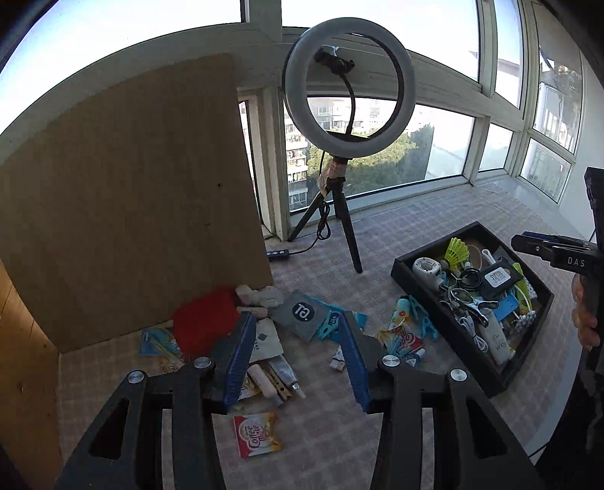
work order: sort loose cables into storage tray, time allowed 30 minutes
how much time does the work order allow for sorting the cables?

30 minutes

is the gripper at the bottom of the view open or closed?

open

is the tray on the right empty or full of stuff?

full of stuff

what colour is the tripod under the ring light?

black

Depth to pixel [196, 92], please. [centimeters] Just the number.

25.0

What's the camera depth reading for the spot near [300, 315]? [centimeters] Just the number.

37.5

